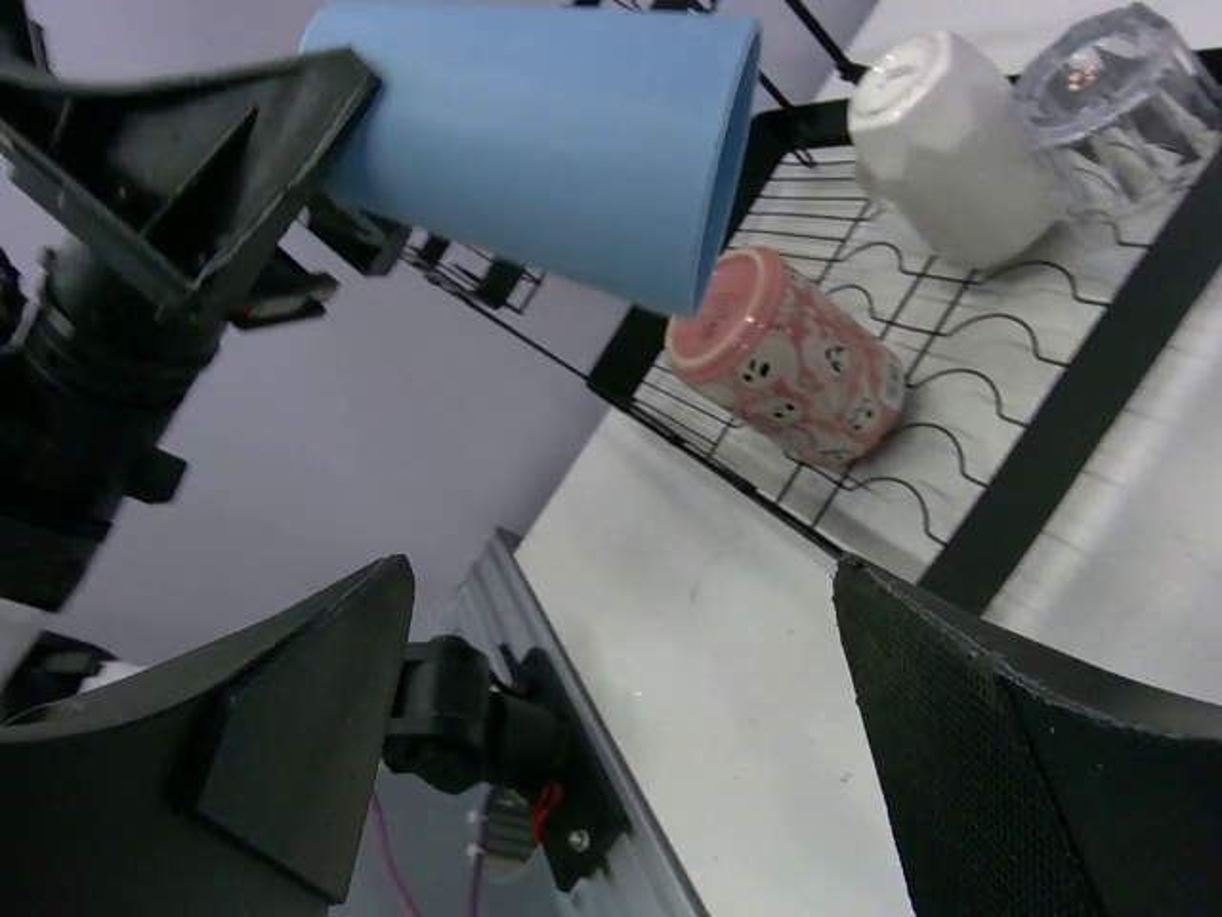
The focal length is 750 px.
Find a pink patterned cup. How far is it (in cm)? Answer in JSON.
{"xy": [770, 348], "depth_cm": 38.3}
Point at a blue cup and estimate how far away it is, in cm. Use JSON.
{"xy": [566, 142], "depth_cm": 18.9}
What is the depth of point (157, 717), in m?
0.075
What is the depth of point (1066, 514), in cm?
36.0
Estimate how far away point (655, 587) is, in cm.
57.5
